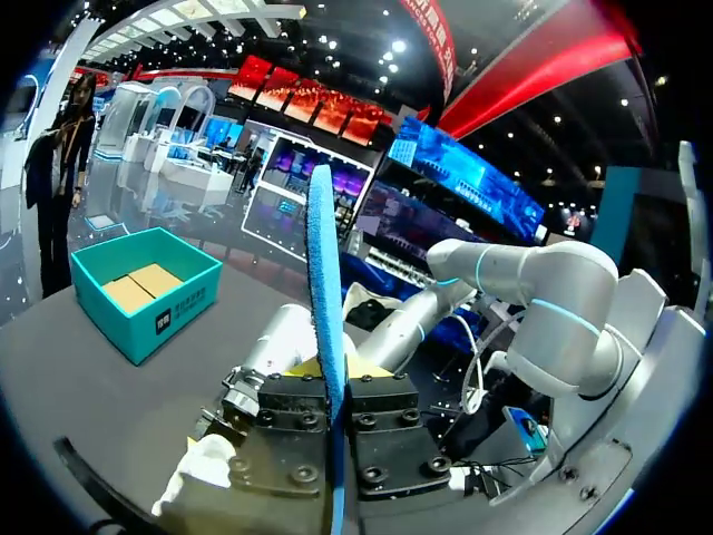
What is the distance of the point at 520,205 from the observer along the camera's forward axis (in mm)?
1905

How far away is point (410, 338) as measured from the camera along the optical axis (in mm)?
472

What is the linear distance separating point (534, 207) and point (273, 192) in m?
5.40

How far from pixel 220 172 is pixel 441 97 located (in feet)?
17.57

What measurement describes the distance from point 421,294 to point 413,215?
173.9cm

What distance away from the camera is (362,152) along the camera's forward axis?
231.52 inches

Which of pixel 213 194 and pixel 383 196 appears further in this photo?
pixel 213 194

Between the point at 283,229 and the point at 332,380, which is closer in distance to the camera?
the point at 332,380

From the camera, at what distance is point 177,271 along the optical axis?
63.5cm

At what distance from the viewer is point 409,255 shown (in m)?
2.27

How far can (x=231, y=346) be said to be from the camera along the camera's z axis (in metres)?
0.54

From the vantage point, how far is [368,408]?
2.93 inches

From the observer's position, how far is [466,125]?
160.01 inches

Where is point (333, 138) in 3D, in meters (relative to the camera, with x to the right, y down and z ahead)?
(-0.408, -3.498, 5.776)

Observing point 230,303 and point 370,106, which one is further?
point 370,106

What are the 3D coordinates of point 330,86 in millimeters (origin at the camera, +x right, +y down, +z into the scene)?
(-514, -5082, 5215)

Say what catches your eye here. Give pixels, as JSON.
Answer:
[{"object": "insole", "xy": [325, 280]}]

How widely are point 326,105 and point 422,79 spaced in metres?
2.75
